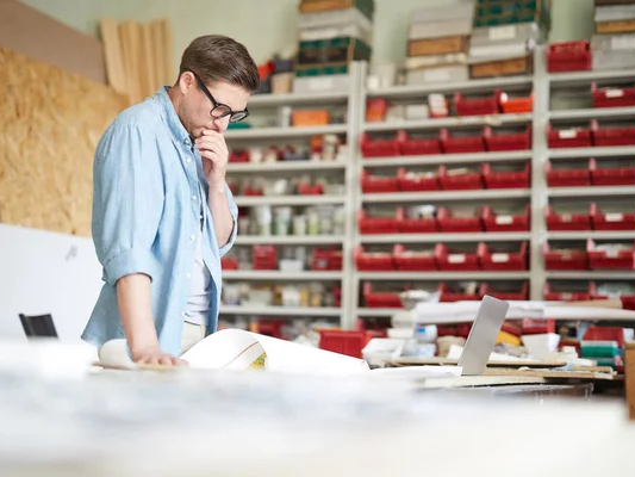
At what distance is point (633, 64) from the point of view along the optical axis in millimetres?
5106

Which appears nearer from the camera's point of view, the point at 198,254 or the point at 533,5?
the point at 198,254

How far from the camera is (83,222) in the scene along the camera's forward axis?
17.9 ft

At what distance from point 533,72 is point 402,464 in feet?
17.5

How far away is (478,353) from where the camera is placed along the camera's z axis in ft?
6.41

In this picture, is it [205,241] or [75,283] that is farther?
[75,283]

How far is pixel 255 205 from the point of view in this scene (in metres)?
5.99

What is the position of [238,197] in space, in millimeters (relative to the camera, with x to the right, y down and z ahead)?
(-541, -283, 5978)

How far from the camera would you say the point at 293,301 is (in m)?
5.81

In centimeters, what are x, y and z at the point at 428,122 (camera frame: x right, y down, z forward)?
(71, -74, 556)

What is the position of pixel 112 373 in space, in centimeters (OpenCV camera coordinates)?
(-19, 13, 82)

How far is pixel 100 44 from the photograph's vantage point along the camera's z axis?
6.05 meters

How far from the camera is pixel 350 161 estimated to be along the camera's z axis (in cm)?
575

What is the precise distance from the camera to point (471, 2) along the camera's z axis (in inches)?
226

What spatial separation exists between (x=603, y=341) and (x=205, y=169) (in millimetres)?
2214

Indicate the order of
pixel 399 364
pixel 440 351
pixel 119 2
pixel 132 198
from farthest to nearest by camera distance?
pixel 119 2 → pixel 440 351 → pixel 399 364 → pixel 132 198

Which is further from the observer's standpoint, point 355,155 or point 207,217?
point 355,155

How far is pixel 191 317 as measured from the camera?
186cm

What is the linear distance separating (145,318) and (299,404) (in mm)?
1109

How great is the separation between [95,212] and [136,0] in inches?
210

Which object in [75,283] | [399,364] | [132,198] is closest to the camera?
[132,198]

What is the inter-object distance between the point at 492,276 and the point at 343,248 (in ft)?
3.30

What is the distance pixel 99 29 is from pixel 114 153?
5.08 metres
